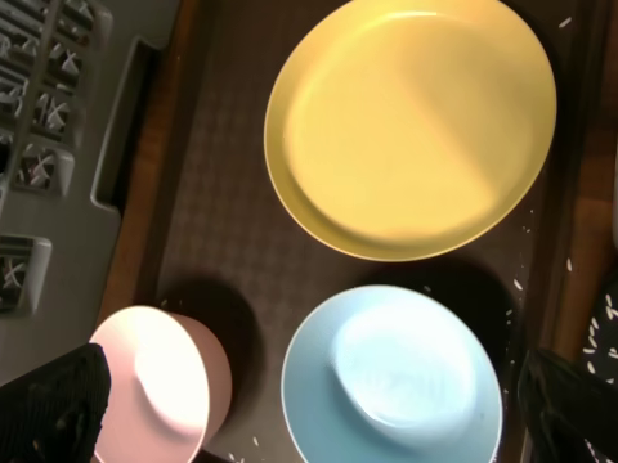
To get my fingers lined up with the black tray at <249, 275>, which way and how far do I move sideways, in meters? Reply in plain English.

The left/right gap between the gripper fingers and the black tray at <249, 275> measures 0.047 meters to the left.

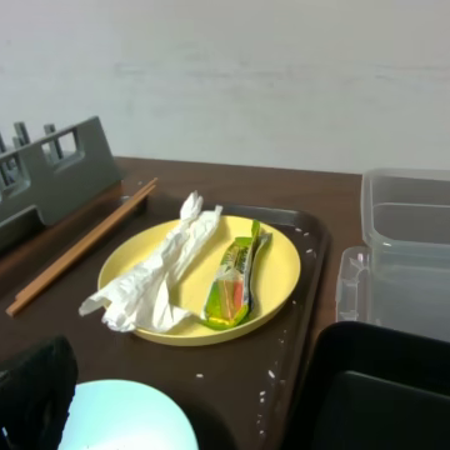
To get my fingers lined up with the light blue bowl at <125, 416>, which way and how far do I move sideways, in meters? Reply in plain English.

The left/right gap between the gripper fingers and the light blue bowl at <125, 416> measures 0.085 meters to the left.

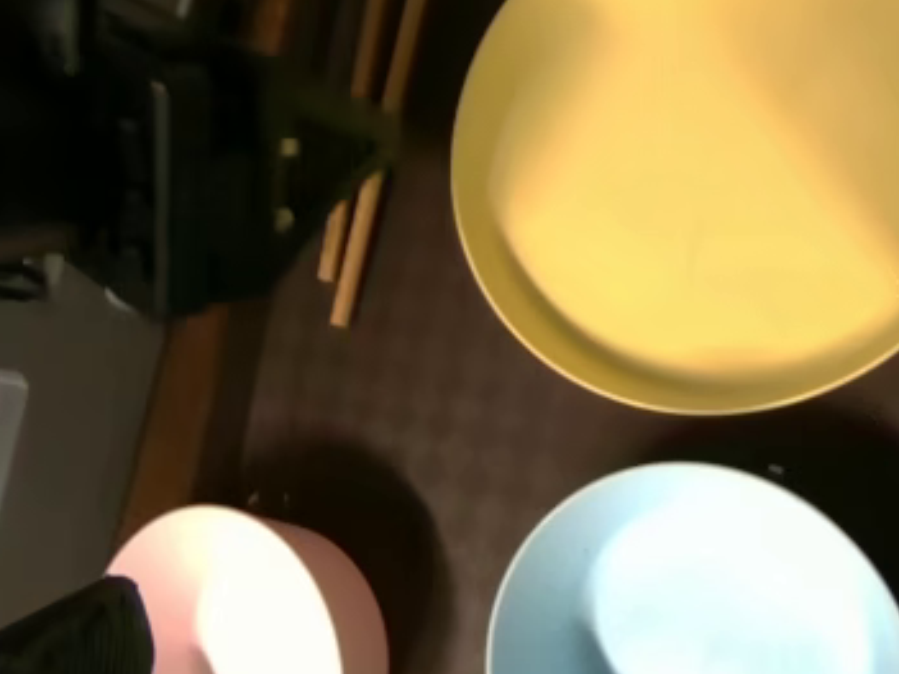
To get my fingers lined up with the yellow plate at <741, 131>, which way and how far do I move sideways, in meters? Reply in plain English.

The left/right gap between the gripper fingers and the yellow plate at <741, 131> measures 0.064 meters to the right.

